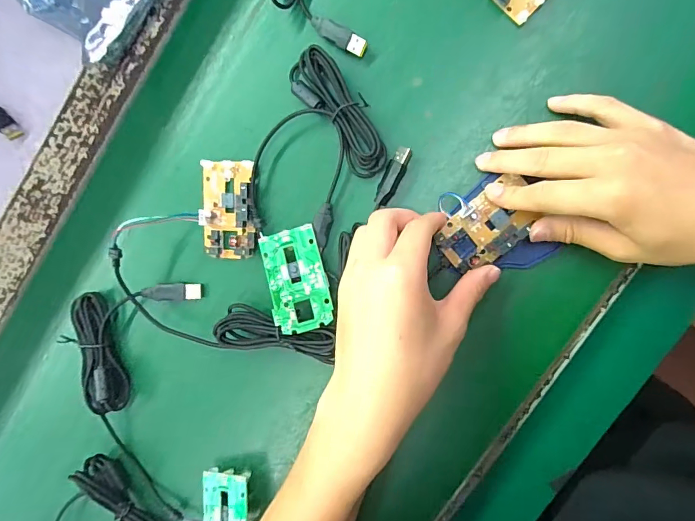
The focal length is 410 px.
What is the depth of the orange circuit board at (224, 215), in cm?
32.9
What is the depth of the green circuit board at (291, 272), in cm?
31.2
